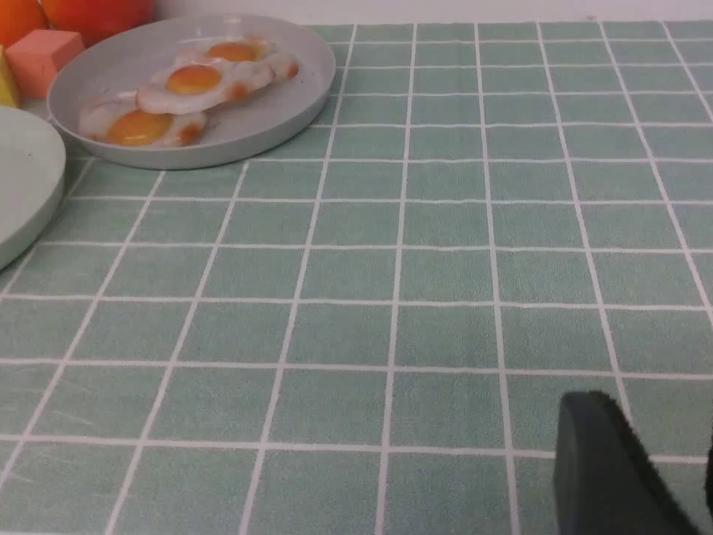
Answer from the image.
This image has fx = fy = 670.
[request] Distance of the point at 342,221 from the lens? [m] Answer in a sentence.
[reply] The estimated depth of the point at 342,221 from the camera is 0.366 metres.
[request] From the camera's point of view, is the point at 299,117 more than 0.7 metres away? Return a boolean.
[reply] false
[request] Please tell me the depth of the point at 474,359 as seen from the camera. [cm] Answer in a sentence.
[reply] The point at 474,359 appears at a camera distance of 29.0 centimetres.
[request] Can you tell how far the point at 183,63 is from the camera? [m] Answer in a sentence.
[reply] The point at 183,63 lies at roughly 0.493 metres from the camera.
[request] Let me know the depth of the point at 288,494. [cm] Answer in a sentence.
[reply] The point at 288,494 has a depth from the camera of 25.1 centimetres.
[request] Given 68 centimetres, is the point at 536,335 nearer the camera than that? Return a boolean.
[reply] true
